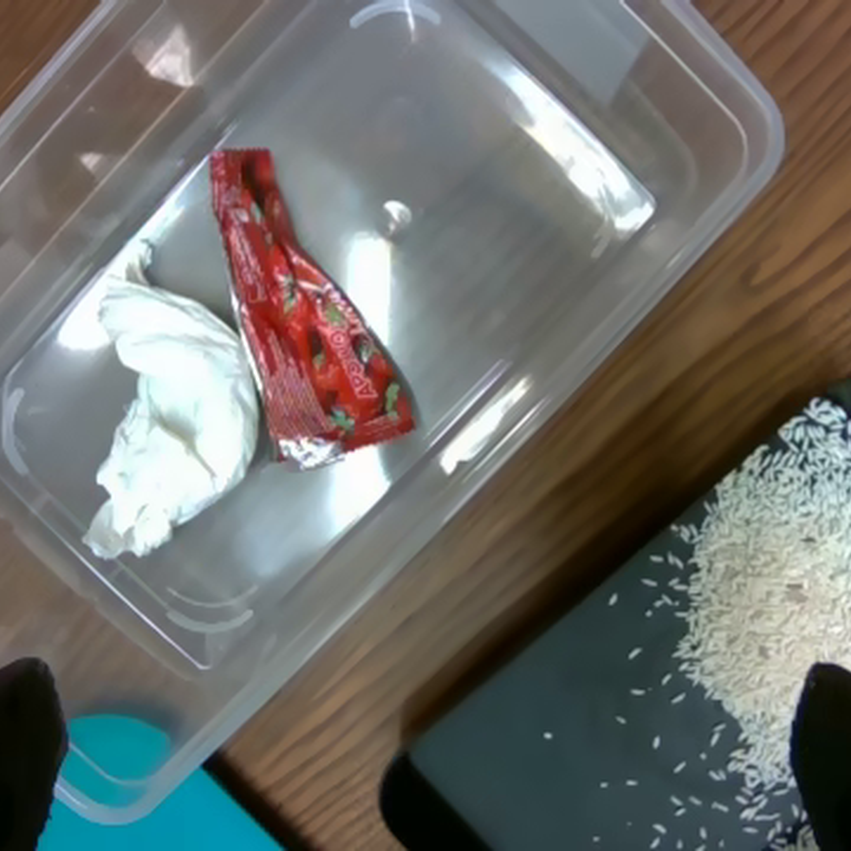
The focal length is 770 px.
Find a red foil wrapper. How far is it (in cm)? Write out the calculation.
Position in the image: (327, 377)
Edge pixels: (250, 149), (350, 449)
Size in the image = √((350 - 250)² + (449 - 149)²) = 316 px
Actual size ≈ 12.9 cm
Distance from the camera = focal length · actual size / size in the image = 770 · 12.9 / 316 = 31.4 cm
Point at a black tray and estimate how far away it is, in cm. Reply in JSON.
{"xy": [511, 781], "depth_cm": 35.4}
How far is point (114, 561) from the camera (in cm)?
35.1
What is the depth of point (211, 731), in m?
0.252
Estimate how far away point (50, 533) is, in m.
0.351
